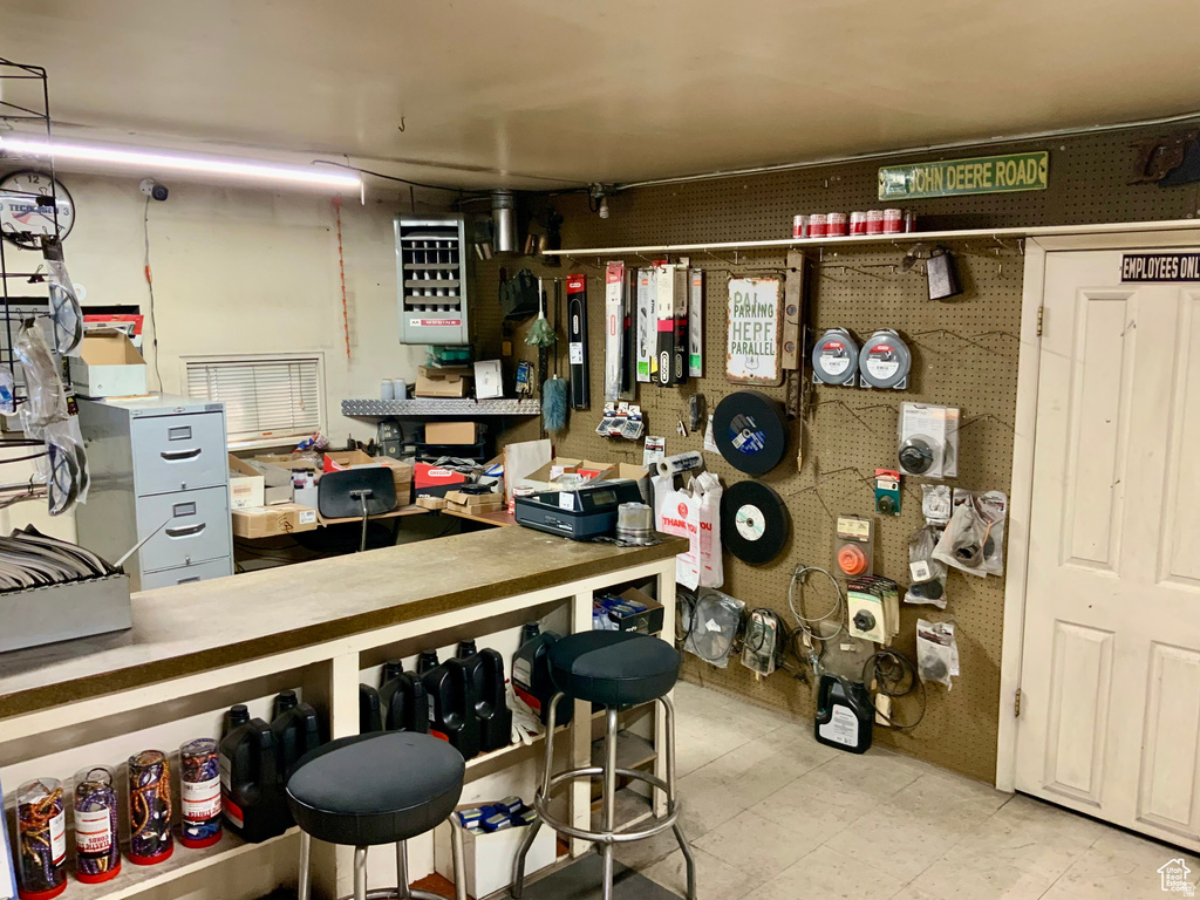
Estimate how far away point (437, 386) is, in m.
5.250
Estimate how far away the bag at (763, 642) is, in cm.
410.7
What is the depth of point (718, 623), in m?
4.341
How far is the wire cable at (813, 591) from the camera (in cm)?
397.6
